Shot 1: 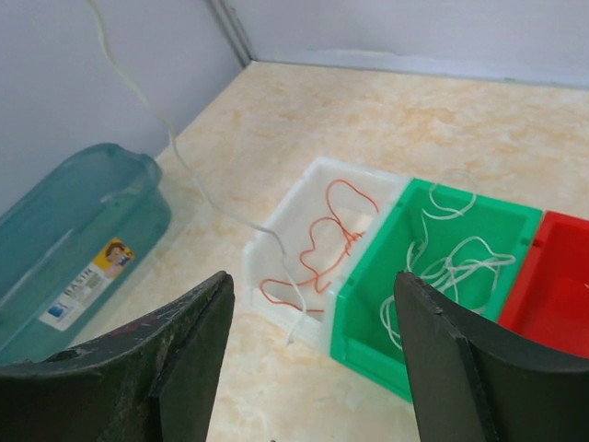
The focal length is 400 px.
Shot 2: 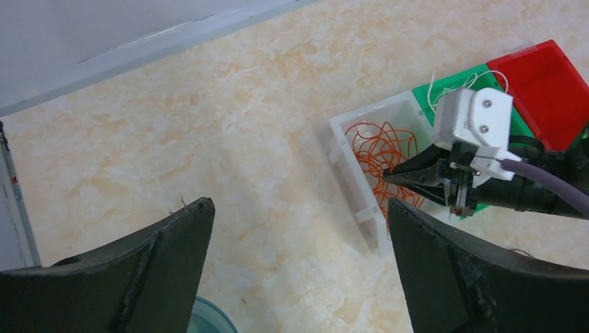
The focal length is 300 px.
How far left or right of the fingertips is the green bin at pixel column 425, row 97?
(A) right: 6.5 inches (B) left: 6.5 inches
A
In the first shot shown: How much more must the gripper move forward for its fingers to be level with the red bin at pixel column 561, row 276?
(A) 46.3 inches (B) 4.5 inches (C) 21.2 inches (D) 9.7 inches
B
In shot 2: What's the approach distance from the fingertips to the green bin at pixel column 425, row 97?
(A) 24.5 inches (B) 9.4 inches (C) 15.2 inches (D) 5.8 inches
B
